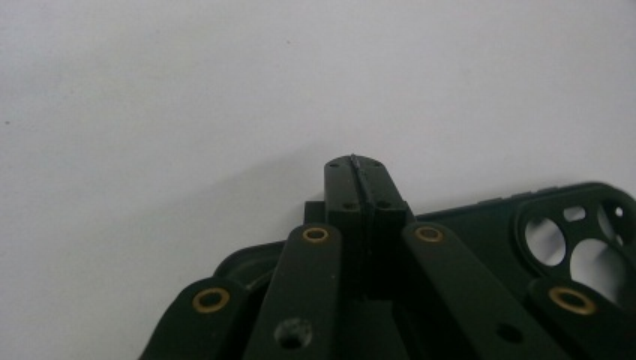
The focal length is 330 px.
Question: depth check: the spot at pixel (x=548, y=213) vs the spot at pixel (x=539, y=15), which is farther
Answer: When the spot at pixel (x=548, y=213) and the spot at pixel (x=539, y=15) are compared by camera distance, the farther is the spot at pixel (x=539, y=15).

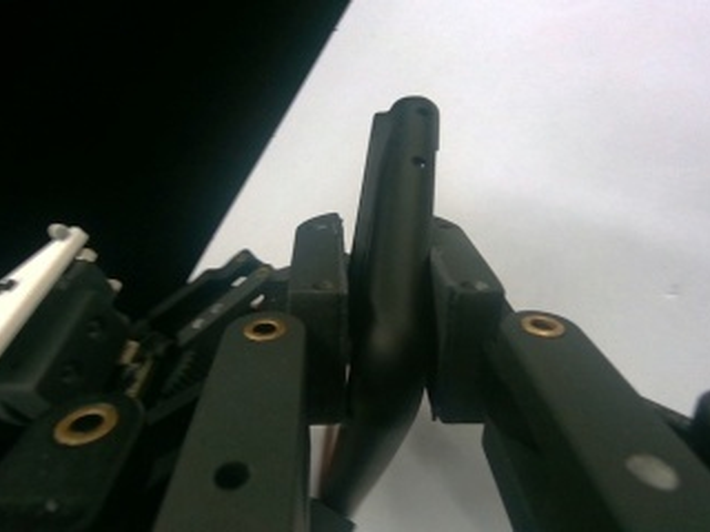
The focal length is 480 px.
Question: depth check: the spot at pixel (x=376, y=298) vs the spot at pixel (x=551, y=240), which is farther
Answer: When the spot at pixel (x=376, y=298) and the spot at pixel (x=551, y=240) are compared by camera distance, the farther is the spot at pixel (x=551, y=240).

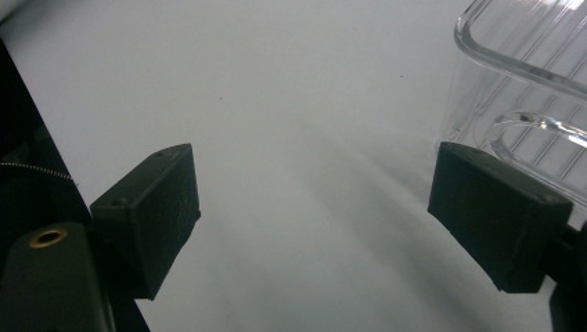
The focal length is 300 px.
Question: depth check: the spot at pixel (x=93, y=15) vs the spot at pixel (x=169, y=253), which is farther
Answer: When the spot at pixel (x=93, y=15) and the spot at pixel (x=169, y=253) are compared by camera distance, the farther is the spot at pixel (x=93, y=15).

